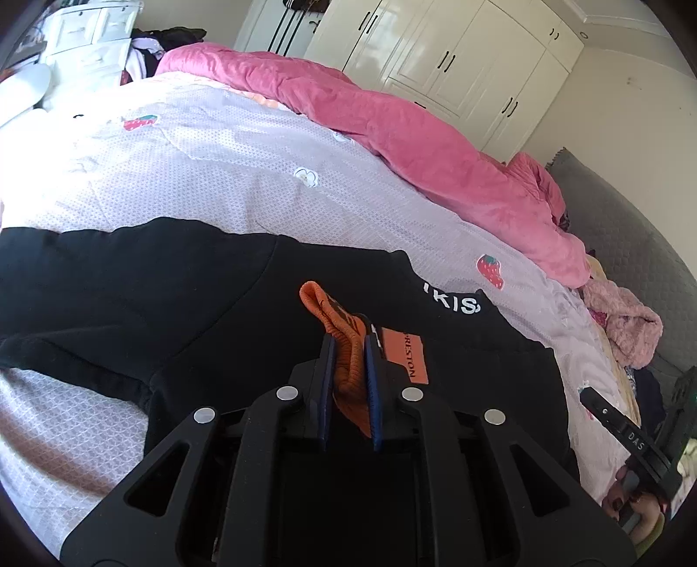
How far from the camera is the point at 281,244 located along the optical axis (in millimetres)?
211

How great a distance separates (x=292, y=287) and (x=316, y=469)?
121 millimetres

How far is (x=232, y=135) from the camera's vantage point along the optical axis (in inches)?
12.10

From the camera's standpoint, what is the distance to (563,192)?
1397mm

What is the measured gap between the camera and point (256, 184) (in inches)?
10.45

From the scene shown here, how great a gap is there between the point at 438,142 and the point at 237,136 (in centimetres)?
37.9

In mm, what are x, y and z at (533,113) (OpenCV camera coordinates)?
(1943, -1720, 1904)

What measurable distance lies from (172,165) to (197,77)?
0.528 meters

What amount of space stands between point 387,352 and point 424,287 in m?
0.100

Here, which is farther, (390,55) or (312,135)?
(390,55)

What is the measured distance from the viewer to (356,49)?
1.768m

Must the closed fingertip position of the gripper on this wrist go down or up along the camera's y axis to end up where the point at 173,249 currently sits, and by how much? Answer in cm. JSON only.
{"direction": "up", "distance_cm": 5.4}

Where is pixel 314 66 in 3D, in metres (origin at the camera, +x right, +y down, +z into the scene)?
(-0.177, -1.115, 1.089)

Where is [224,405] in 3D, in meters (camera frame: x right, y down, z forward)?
(-0.060, 0.061, 0.109)

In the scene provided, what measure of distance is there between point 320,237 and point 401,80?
2518 millimetres

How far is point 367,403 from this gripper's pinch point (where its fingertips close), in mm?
35

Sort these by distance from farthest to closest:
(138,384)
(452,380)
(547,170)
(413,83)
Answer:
(413,83), (547,170), (452,380), (138,384)

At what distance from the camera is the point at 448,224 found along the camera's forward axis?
16.54 inches

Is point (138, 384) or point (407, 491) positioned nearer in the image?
point (138, 384)

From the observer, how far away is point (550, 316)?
15.87 inches

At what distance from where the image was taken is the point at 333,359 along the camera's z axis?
10.4 centimetres

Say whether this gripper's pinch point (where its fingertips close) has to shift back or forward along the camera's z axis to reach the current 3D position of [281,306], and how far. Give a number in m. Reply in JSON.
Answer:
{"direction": "forward", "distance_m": 0.040}

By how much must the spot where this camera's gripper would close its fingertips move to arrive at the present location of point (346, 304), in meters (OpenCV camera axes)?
(-0.001, -0.015, 0.071)

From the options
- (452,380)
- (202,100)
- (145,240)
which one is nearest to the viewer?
(145,240)

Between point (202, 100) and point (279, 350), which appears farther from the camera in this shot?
point (202, 100)

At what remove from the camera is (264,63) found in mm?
551

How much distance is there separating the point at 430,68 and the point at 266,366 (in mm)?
2726
